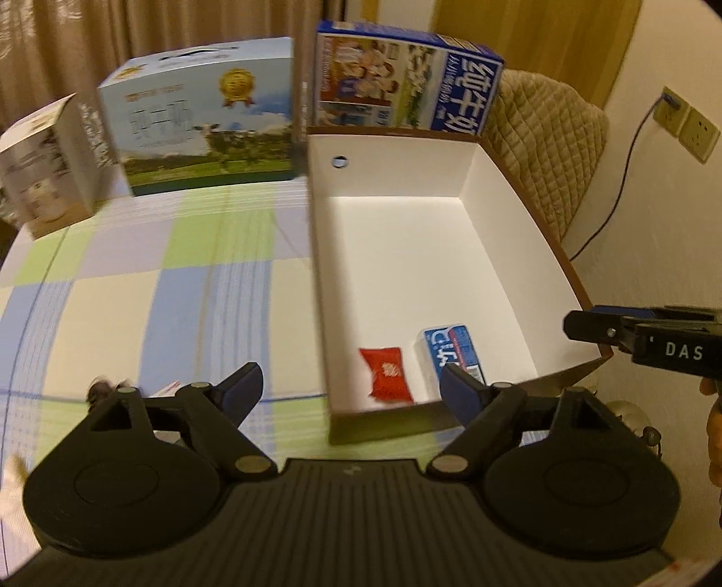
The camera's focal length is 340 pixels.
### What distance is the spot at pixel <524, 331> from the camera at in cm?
36.5

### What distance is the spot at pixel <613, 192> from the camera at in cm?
61.9

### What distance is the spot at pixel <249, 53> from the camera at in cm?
34.5

